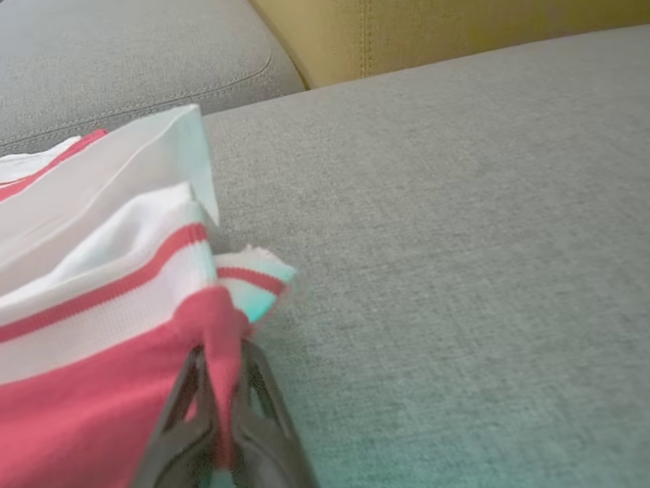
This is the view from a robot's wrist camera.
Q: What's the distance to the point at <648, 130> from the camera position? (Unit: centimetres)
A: 22.1
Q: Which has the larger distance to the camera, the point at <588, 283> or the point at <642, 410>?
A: point at <588, 283>
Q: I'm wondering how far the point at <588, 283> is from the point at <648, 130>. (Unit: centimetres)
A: 10.2
